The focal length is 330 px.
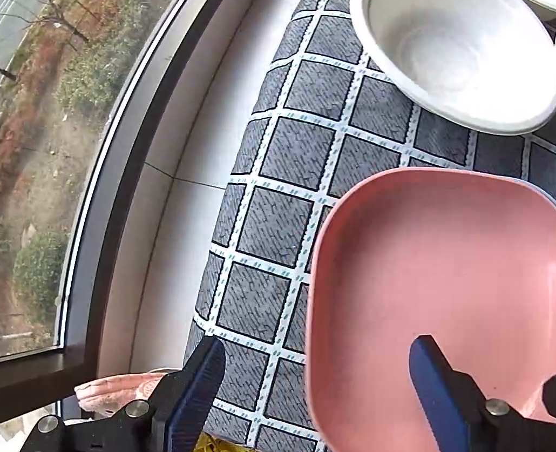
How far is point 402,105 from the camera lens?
18.2 centimetres

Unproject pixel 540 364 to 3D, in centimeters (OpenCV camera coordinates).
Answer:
(14.2, 7.4, 12.8)

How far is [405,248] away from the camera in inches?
6.15

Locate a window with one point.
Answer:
(1, 105)

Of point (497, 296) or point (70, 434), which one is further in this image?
point (497, 296)

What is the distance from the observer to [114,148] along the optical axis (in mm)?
719

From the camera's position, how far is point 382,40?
16.8 centimetres

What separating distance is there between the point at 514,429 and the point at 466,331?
0.10 meters

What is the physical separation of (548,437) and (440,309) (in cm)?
10.3

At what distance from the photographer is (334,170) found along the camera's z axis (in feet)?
0.60

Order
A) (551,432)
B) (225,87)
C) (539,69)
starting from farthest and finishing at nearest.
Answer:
(225,87)
(539,69)
(551,432)

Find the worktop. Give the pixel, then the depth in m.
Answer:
(303, 148), 0.186 m

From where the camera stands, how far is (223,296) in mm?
183

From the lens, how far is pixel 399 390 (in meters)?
0.15

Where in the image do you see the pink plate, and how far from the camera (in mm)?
(443, 299), 151 mm

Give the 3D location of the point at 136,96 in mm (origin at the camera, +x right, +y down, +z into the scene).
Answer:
(-357, -324, 731)

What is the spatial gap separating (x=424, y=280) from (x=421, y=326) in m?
0.02

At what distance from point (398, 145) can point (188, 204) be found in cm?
75.7

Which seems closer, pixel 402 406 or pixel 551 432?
pixel 551 432

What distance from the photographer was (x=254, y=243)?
7.22 inches
